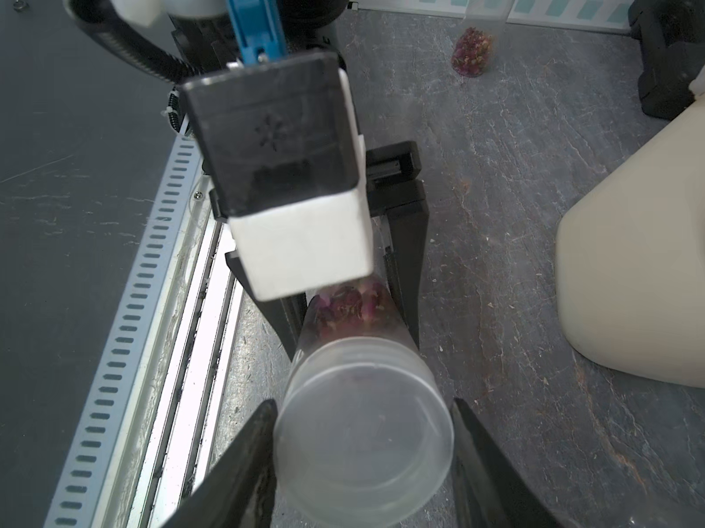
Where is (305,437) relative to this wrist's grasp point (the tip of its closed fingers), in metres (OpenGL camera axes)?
(-0.017, 0.004, 0.014)

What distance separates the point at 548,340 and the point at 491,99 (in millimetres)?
326

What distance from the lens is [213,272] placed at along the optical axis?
34.5 cm

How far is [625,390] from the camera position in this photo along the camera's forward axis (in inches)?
12.03

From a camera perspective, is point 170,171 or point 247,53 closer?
point 247,53

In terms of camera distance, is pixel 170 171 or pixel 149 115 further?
pixel 149 115

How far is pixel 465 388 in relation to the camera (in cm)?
30.6

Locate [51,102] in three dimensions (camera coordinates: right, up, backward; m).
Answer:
(-0.405, 0.203, -0.410)

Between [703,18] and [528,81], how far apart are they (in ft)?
0.830

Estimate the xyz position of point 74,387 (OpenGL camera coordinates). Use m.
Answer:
(-0.273, -0.114, -0.306)

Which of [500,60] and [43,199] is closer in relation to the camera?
[43,199]

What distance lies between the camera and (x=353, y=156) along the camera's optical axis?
2.38 inches

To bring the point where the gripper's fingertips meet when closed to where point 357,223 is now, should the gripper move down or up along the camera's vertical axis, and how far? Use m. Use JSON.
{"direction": "up", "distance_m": 0.056}

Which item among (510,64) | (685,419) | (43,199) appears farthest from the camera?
(510,64)

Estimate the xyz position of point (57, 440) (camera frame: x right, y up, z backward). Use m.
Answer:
(-0.275, -0.154, -0.292)

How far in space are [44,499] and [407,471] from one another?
1.223 ft

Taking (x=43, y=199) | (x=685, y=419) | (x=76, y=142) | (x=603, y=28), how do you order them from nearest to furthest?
(x=685, y=419) → (x=43, y=199) → (x=76, y=142) → (x=603, y=28)

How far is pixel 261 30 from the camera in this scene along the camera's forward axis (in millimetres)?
62

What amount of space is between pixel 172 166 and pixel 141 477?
1.040 feet

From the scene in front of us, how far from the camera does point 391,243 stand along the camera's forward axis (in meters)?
0.139

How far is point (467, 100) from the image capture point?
0.425m

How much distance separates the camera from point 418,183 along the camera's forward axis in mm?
133

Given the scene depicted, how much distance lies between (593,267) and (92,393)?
499mm

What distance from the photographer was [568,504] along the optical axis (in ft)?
0.905

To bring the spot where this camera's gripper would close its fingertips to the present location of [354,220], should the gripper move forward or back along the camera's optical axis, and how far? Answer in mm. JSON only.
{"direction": "back", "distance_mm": 33}

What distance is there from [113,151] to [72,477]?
33.7 cm

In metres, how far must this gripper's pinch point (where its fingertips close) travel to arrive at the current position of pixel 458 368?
0.247
